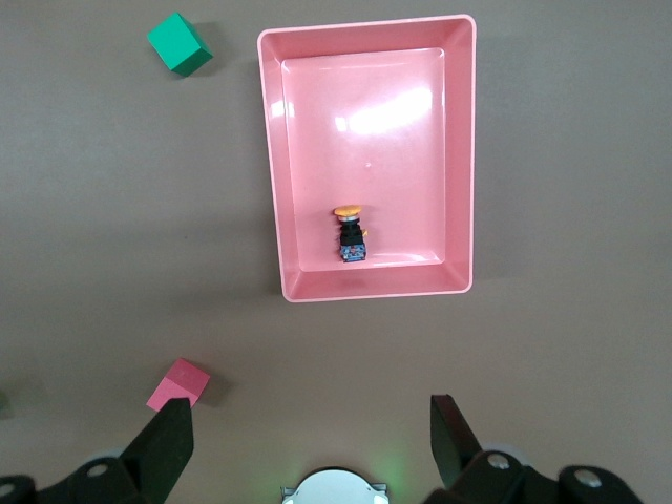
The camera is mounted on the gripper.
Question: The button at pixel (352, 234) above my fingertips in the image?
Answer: Yes.

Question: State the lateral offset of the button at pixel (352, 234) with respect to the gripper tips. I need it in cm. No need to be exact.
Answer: Right: 3 centimetres.

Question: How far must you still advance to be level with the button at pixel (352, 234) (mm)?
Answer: Approx. 414 millimetres.

